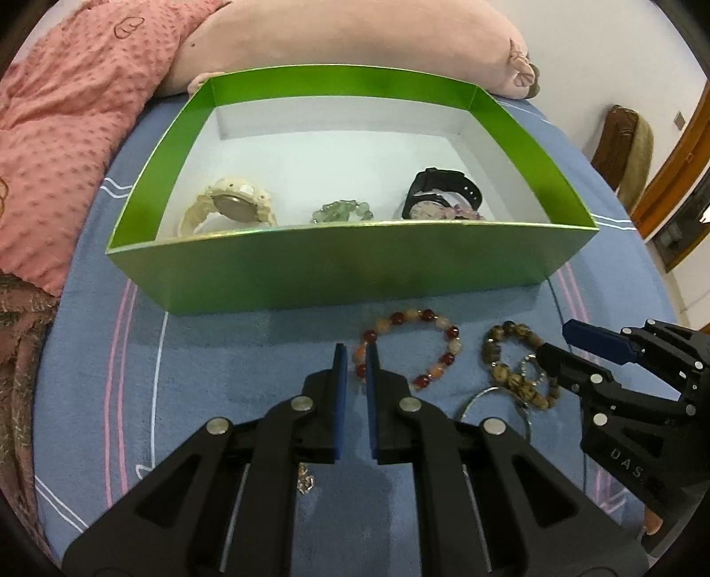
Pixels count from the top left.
From the surface at x=435, y=434 to the surface at x=554, y=136 it is 0.575 meters.
The surface at x=468, y=190 sits deeper in the scene than the surface at x=249, y=360, by 0.066 meters.
Taking depth into account, the surface at x=249, y=360 and the surface at x=274, y=278 are 0.053 meters apart.
The camera sees the surface at x=120, y=287 at a depth of 0.146 meters.
Comparing the surface at x=274, y=278 and the surface at x=435, y=434, the smaller distance from the camera belongs to the surface at x=435, y=434.
A straight line from the surface at x=120, y=287 to the surface at x=427, y=69 would be 0.463 meters long.
Measured from the camera, the surface at x=554, y=136 is 0.367 meters away.
Seen from the camera, the surface at x=427, y=69 lies at a depth of 0.310 meters.
